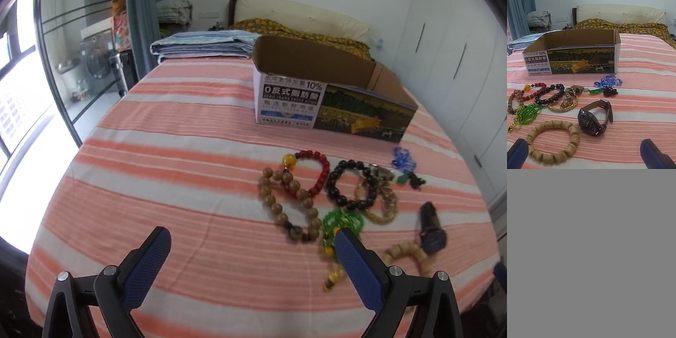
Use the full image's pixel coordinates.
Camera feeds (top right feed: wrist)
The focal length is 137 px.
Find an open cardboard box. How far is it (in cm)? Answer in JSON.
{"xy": [572, 56], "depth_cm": 35.5}
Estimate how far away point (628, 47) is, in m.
0.544
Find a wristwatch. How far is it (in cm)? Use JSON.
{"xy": [595, 117], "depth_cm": 20.5}
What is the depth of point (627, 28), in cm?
198.3
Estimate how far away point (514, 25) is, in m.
1.576
